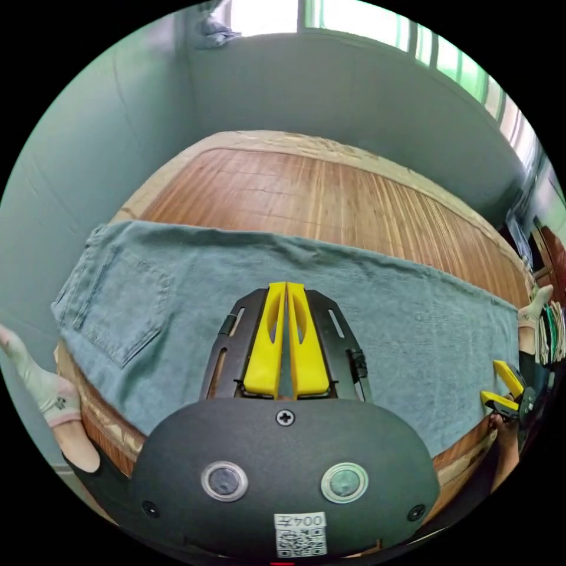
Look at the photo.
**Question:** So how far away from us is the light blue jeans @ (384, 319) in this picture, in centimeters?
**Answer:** The light blue jeans @ (384, 319) sits about 20.5 centimeters away.

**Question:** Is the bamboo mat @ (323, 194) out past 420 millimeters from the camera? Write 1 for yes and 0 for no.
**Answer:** 0

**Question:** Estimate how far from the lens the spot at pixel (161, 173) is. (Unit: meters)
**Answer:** It's about 0.324 meters away.

